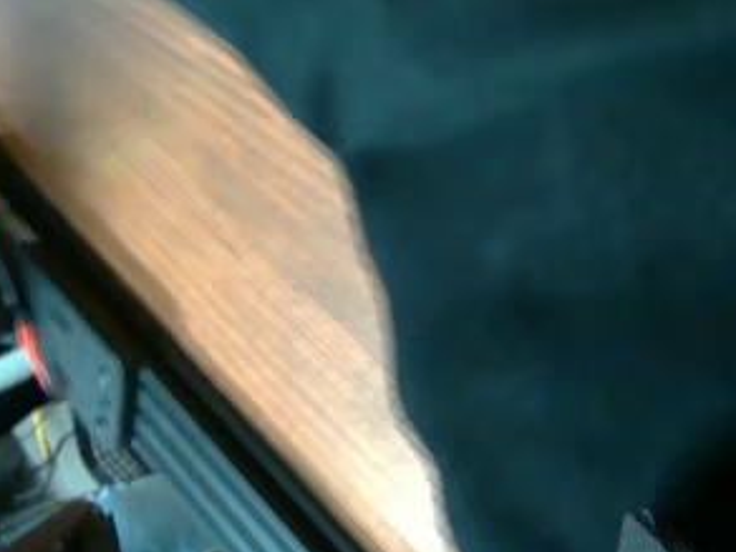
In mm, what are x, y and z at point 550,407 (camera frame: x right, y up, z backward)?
(43, -31, -195)

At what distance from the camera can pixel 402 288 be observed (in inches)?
8.52

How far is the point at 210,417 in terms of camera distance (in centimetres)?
33.1

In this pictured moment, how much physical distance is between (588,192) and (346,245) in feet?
0.278

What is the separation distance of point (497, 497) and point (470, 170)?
8.8cm

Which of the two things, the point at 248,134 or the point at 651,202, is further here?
the point at 248,134

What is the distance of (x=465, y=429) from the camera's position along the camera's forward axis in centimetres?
21.5

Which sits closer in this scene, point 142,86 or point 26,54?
point 142,86

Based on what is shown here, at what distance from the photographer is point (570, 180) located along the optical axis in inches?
6.68

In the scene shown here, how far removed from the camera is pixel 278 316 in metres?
0.276

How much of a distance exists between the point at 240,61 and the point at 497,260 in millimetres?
100

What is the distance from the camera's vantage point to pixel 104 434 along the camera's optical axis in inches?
14.51

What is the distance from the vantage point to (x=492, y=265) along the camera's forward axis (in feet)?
0.630

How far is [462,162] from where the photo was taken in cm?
18.8

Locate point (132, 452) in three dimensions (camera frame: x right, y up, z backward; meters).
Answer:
(-0.106, -0.079, -0.370)

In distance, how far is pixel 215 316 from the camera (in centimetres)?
30.6

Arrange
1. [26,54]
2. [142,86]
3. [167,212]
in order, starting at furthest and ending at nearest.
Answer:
[26,54] > [167,212] > [142,86]

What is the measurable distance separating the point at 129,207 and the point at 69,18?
0.242 ft

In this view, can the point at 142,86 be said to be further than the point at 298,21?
Yes

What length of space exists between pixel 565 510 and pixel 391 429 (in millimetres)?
68

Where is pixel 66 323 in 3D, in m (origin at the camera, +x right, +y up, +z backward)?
(-0.129, -0.020, -0.350)

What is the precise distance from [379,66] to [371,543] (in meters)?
0.174

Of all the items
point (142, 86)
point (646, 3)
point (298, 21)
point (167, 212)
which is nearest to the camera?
point (646, 3)
